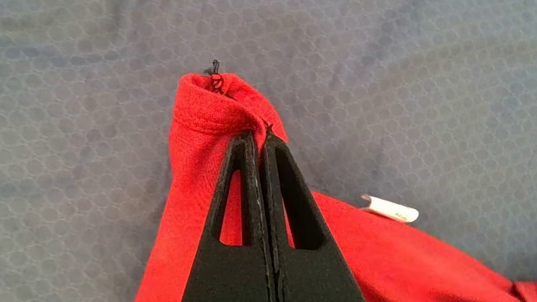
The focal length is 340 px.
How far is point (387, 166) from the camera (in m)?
0.19
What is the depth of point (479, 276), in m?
0.17
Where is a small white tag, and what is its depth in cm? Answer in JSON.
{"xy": [390, 211], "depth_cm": 17.7}
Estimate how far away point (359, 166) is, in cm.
18.5
